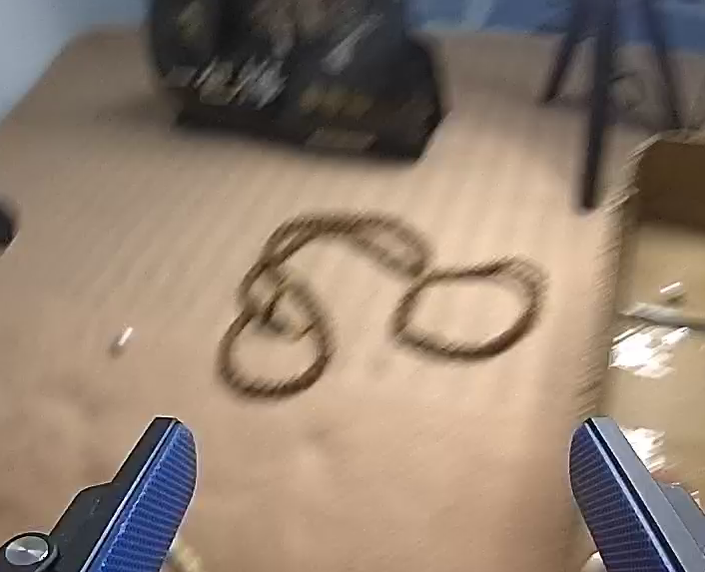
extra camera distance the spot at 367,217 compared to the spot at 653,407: 12.2 cm.
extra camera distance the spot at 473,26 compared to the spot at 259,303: 23.2 cm.
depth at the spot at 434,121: 44.3 cm.
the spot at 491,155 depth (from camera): 42.0 cm.
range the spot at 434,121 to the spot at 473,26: 21.5 cm.
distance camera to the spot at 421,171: 41.9 cm.
